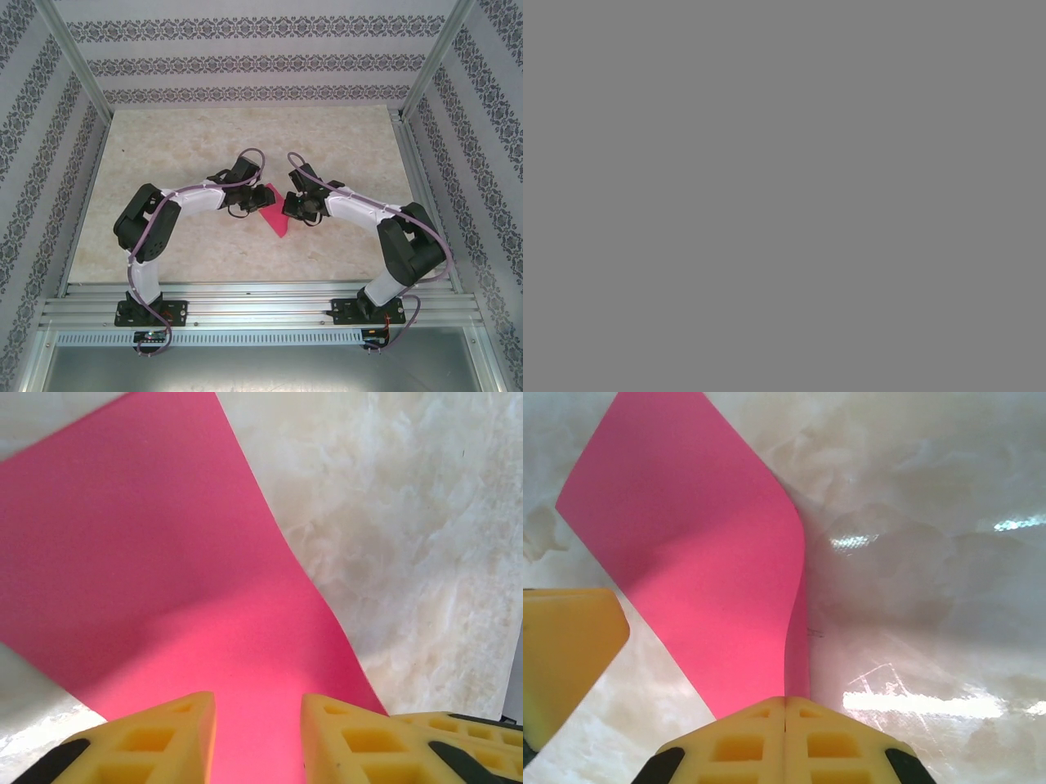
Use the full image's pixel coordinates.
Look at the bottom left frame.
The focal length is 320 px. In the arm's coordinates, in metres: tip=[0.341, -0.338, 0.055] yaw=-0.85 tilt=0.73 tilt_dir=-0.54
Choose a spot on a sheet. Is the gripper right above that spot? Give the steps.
Sheet: pixel (163, 555)
Going straight down, the gripper lands at: (192, 661)
Gap right in the image ≈ -0.009 m
Gap up in the image ≈ 0.041 m
Image right, in the arm's axes = (cos(yaw), sin(yaw)) = (cos(-0.85), sin(-0.85)) = (0.660, -0.751)
Image up, in the arm's axes = (-sin(yaw), cos(yaw)) = (0.751, 0.660)
Move = gap right × image right + gap up × image up = -0.009 × (0.660, -0.751) + 0.041 × (0.751, 0.660) = (0.025, 0.034) m
Target = tip + move = (0.341, -0.338) + (0.025, 0.034) = (0.366, -0.304) m
Distance to move = √(0.025² + 0.034²) = 0.042 m
Lined up (within 0.02 m)? 0.042 ≥ 0.02, so no
